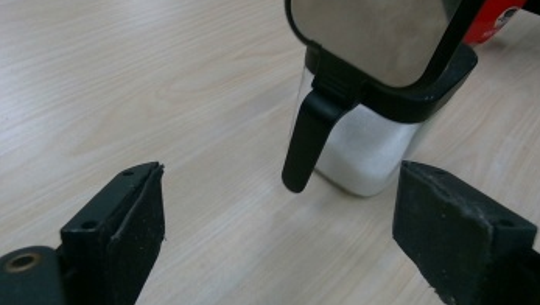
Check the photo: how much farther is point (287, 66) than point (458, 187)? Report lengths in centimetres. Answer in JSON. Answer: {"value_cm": 21.8}
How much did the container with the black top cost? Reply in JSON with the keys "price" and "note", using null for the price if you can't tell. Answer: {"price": null, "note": "The price can't be told from the photo."}
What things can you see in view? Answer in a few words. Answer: Lidded container, red object, wood-look surface, black gripper fingers.
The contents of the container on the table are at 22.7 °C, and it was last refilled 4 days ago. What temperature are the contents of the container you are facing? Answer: The contents are at 22.7 °C.
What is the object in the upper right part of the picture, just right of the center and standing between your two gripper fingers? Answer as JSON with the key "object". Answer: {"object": "container with a black lid and a black handle-like tab"}
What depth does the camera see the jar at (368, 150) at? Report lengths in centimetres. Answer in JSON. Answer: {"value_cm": 19.5}
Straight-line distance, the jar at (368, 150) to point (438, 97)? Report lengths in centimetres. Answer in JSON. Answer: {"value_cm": 4.9}
